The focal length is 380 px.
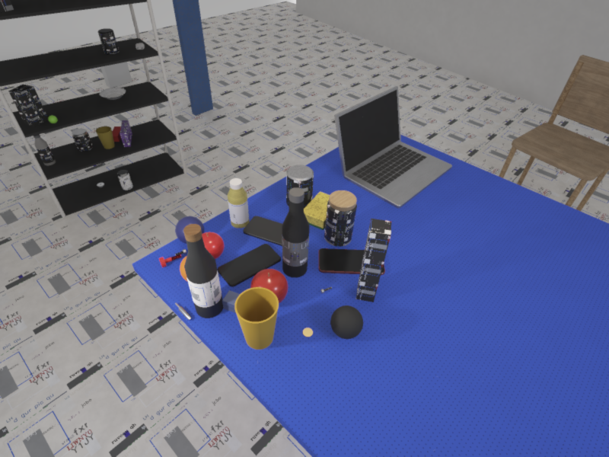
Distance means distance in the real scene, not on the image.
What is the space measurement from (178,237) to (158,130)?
177.4cm

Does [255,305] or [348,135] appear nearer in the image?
[255,305]

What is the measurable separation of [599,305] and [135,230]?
6.853ft

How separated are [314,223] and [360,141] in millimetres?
352

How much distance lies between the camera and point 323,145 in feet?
9.55

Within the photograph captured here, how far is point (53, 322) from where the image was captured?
1.72 m

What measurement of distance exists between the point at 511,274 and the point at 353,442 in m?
0.57

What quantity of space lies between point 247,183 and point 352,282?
5.739 ft

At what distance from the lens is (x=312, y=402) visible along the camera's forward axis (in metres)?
0.69

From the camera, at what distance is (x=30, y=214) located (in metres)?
2.24

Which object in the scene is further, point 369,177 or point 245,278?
point 369,177

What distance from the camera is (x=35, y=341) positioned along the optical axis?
5.394 ft

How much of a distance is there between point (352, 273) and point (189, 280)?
37.8 centimetres

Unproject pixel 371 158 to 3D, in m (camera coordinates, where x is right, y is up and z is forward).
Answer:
(0.221, 0.232, 1.272)

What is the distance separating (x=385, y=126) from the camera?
1.28 m

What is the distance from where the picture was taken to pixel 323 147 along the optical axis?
2.90 metres

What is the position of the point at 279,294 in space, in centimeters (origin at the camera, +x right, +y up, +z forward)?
(-5.2, -13.8, 80.4)

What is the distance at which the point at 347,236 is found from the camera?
96.1 centimetres

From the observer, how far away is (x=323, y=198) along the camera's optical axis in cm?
107.5

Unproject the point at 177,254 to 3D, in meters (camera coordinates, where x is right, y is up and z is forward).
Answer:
(-0.310, -0.064, 0.937)

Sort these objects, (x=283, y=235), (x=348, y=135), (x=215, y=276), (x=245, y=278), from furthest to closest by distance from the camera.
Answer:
(x=348, y=135), (x=245, y=278), (x=283, y=235), (x=215, y=276)

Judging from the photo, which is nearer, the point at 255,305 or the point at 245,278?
the point at 255,305

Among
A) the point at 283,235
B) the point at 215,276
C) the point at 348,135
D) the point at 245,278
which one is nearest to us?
the point at 215,276
